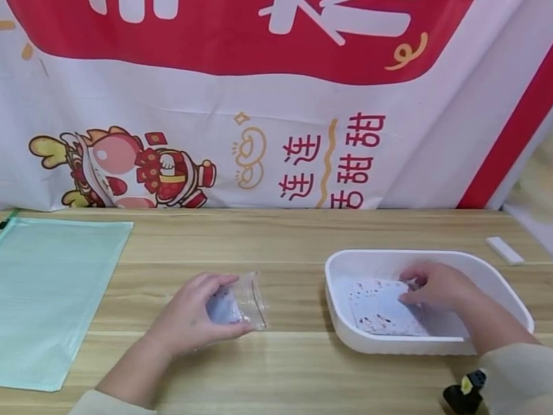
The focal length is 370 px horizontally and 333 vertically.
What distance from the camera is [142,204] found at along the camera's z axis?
72.2 centimetres

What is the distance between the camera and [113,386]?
14.08 inches

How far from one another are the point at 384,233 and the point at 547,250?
0.277 m

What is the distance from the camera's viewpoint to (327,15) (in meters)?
0.564

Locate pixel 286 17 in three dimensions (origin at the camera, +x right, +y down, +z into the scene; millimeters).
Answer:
(12, -302, 556)

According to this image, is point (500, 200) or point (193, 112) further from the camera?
point (500, 200)

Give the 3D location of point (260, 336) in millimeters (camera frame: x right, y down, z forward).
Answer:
(-22, 197, 503)

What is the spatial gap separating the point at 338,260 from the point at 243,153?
0.283 m

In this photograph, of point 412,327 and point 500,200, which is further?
point 500,200

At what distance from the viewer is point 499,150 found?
738 mm

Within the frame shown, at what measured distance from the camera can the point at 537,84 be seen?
0.662 m

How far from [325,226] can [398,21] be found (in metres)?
0.376

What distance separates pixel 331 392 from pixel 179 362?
0.635ft

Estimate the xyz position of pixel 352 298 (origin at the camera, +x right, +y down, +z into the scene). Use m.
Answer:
(0.113, 0.156, 0.579)

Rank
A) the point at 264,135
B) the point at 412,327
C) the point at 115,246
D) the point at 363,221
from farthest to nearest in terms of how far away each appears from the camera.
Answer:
the point at 363,221 > the point at 264,135 > the point at 115,246 > the point at 412,327

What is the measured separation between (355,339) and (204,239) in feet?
1.035

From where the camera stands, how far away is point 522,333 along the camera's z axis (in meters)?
0.427

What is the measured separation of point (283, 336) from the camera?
0.506 m

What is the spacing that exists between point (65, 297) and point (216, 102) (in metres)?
0.419

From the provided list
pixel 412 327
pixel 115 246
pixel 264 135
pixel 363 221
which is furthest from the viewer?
pixel 363 221

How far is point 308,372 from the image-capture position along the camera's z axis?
1.539 feet

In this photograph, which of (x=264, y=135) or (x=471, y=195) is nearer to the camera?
(x=264, y=135)

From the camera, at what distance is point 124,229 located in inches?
25.24
